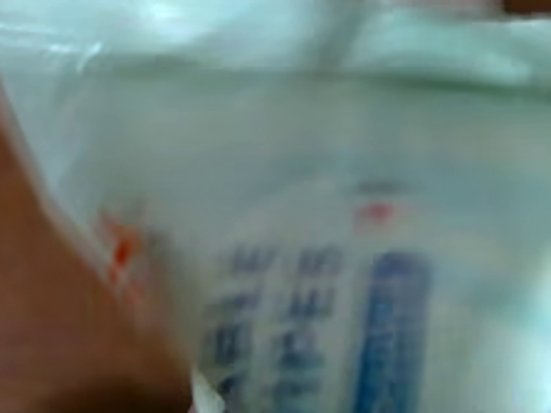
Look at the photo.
The range from the camera to the spot at pixel (75, 409) is 145 mm.
The z-distance from the camera to the wipes pack at pixel (394, 216) is 79 mm.
From the viewpoint of this photo, the spot at pixel (507, 387) is 68 mm away.
From where the picture was taken, the spot at pixel (142, 391) is about 145 mm away.
The spot at pixel (347, 260) sits 76 mm from the camera.
